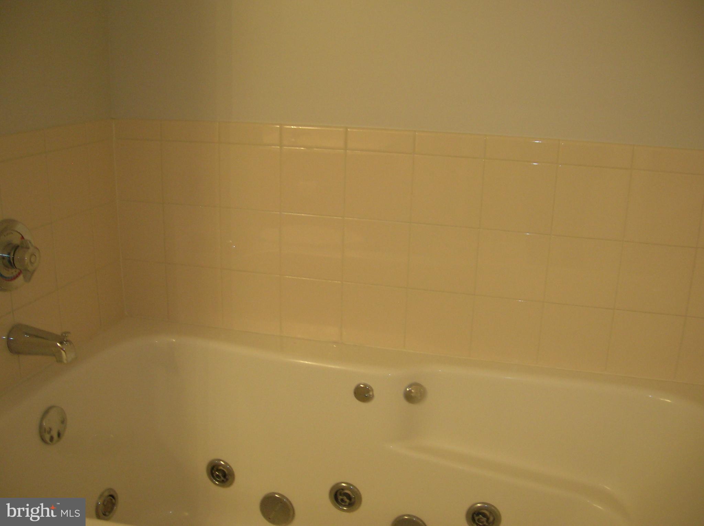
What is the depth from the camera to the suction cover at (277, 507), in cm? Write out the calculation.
Edges: (259, 509), (294, 509)
Physical size across the line of sight ≈ 8.4 cm
Apparent size = 294 - 259 = 35 px
Focal length ≈ 690 px
Distance = focal length * physical size / apparent size = 690 * 8.4 / 35 = 165.6 cm
